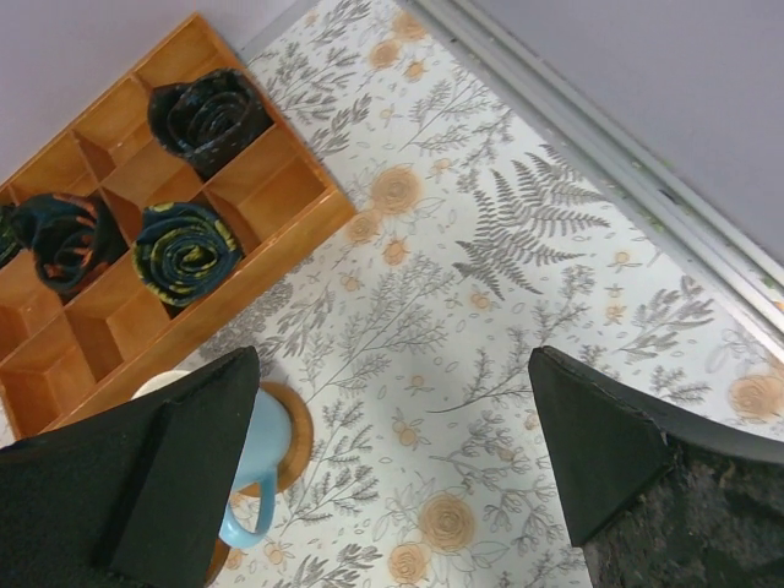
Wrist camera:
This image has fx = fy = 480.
Q1. From this vantage point, how far off is the round brown wooden coaster at 292,466, in cm? Format: JSON
A1. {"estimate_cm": 37.2}

Q2. Estimate how far the round brown wooden coaster at 292,466 sits to the left or right of the gripper tips. Use cm. Format: JSON Positive means left.
A2. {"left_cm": 8.1}

